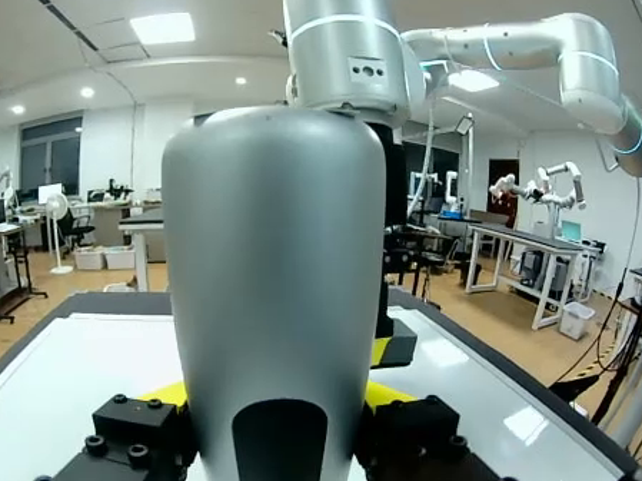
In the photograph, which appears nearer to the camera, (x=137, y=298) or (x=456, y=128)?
(x=137, y=298)

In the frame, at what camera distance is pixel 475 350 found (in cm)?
36.4

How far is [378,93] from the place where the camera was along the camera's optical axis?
0.632 ft

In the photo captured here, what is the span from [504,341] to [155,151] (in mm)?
5238

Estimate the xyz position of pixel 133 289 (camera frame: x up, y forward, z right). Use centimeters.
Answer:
(-31.1, 171.9, -124.1)

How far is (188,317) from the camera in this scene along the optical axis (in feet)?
0.22

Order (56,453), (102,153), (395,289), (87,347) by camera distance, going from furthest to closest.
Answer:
(102,153)
(395,289)
(87,347)
(56,453)

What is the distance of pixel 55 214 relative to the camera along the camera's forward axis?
2.60 meters

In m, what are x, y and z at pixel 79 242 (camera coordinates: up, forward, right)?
(0.062, 3.556, -3.663)

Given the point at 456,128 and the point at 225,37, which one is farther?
the point at 456,128

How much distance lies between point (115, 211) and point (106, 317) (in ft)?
11.87

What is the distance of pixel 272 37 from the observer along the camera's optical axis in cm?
276.0

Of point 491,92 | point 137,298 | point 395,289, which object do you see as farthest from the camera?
point 491,92

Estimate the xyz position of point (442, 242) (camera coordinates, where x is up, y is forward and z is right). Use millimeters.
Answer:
(0, 2733, 1164)

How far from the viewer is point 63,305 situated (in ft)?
1.18

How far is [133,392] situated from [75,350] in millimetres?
126

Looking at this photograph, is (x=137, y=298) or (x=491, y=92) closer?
(x=137, y=298)

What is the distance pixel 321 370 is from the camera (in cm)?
6.8

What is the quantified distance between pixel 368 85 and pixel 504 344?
7.796ft

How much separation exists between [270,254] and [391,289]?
565mm

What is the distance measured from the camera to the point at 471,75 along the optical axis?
10.027 feet

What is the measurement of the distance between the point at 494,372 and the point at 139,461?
0.37 meters

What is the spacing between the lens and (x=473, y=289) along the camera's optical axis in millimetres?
3099
